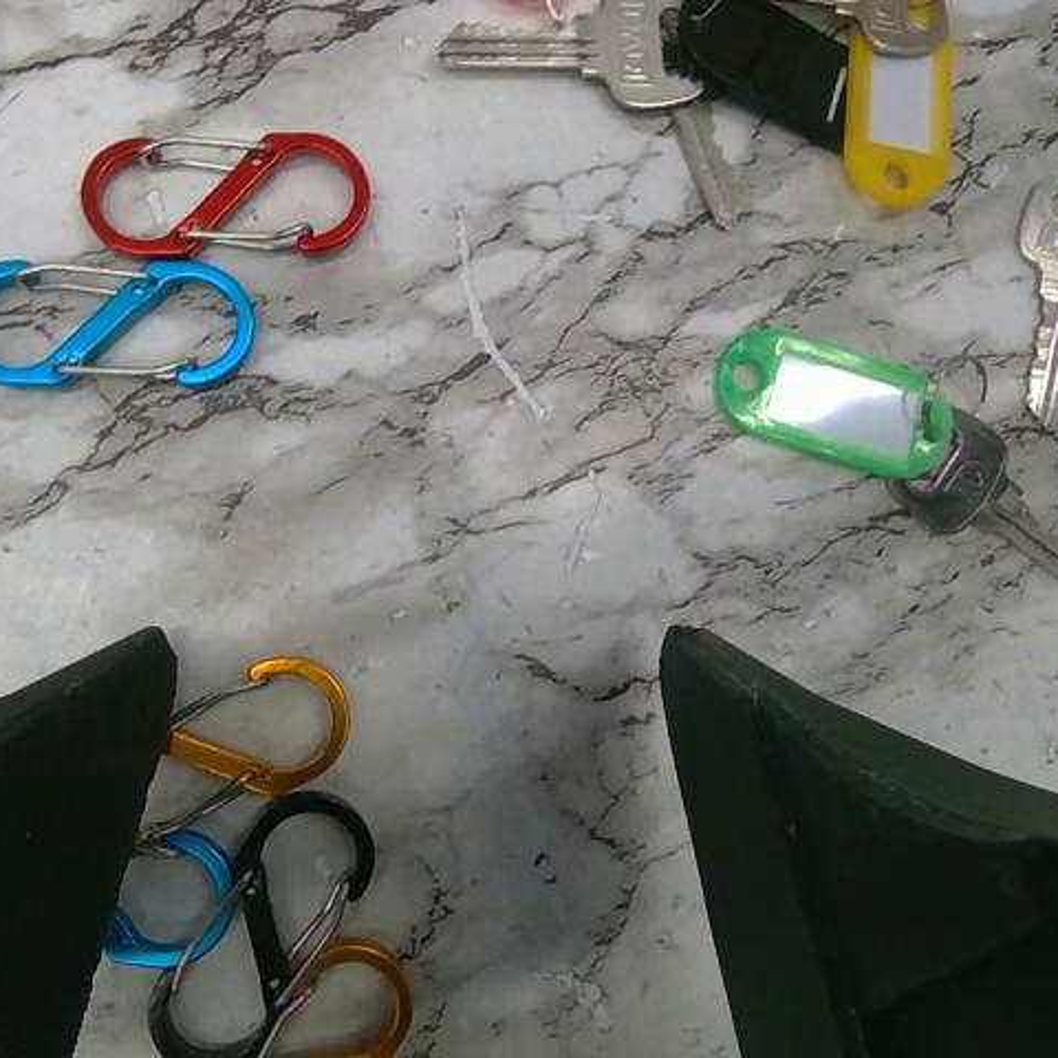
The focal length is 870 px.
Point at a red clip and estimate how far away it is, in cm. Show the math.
Pixel: (276, 148)
Endpoints: (82, 199), (368, 190)
Apparent span = √((368 − 82)² + (199 − 190)²) = 286 px
Real span ≈ 5.1 cm
Distance from the camera = focal length × real span ÷ apparent span = 870 × 5.1 ÷ 286 = 15.5 cm
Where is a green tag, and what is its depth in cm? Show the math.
Pixel: (818, 397)
Endpoints: (718, 367), (950, 439)
Apparent span = √((950 − 718)² + (439 − 367)²) = 243 px
Real span ≈ 5.0 cm
Distance from the camera = focal length × real span ÷ apparent span = 870 × 5.0 ÷ 243 = 17.9 cm
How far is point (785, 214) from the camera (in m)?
0.17
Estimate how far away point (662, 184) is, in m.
0.17
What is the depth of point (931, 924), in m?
0.07
